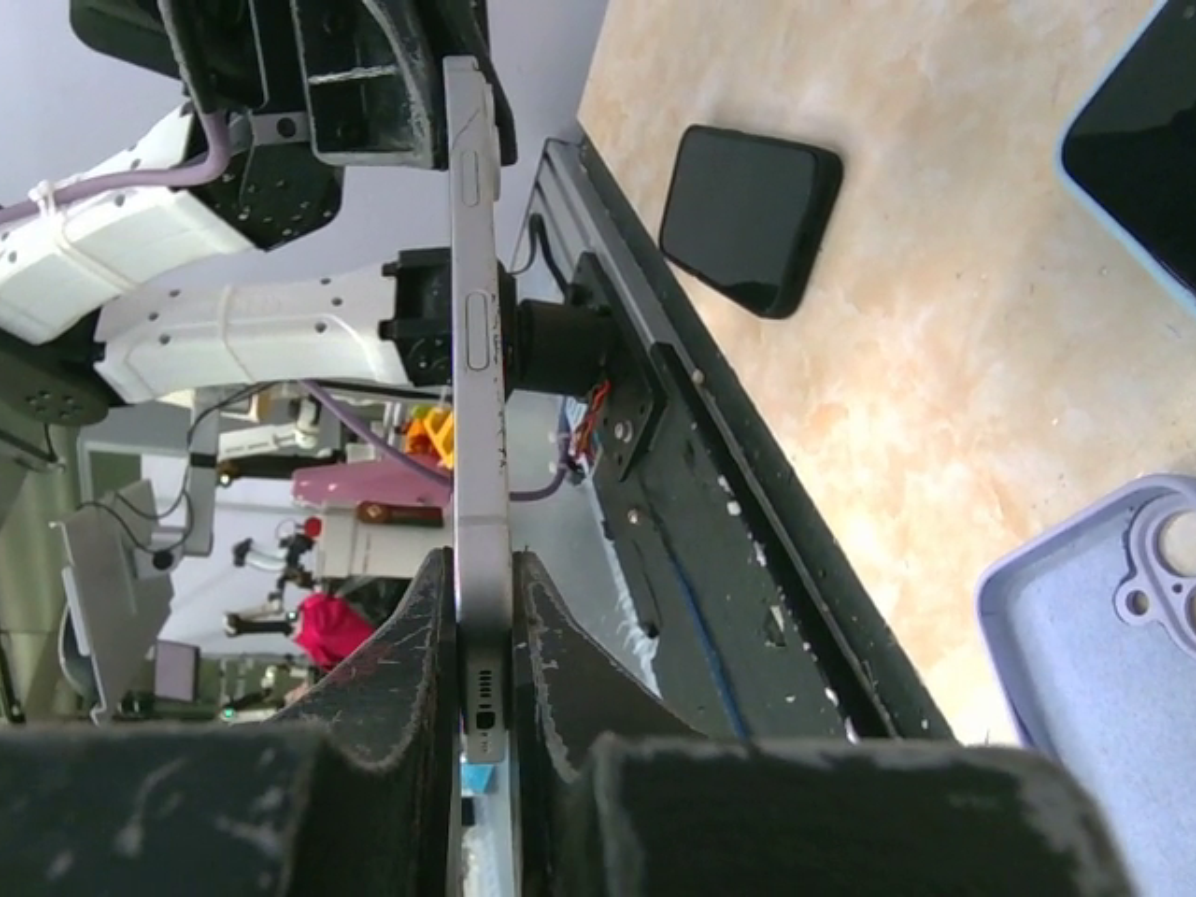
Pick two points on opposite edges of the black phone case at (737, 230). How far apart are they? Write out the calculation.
Real size ≈ 7.5 cm
Edge pixels: (718, 290), (769, 138)
Size in the image = √((769 - 718)² + (290 - 138)²) = 160 px
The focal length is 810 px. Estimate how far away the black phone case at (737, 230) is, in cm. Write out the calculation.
Distance from the camera = focal length × real size / size in the image = 810 × 7.5 / 160 = 38.0 cm
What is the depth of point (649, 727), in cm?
7.6
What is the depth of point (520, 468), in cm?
74.5
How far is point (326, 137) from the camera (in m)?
0.24
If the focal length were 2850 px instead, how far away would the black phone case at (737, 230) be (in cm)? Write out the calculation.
Distance from the camera = focal length × real size / size in the image = 2850 × 7.5 / 160 = 133.6 cm
